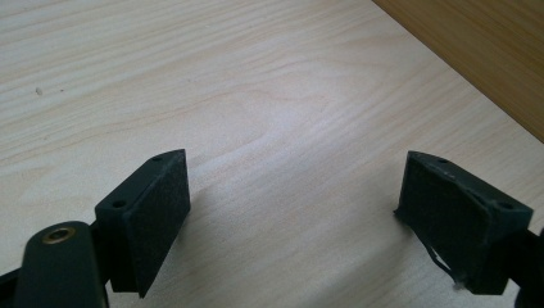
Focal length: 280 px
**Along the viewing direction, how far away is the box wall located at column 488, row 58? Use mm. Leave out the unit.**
118

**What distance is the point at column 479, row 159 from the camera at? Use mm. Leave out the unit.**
111

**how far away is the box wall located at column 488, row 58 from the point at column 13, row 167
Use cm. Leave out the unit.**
20.1

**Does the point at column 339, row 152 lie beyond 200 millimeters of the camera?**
no

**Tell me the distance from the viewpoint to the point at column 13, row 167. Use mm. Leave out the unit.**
110

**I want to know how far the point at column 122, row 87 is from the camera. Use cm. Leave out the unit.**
13.0

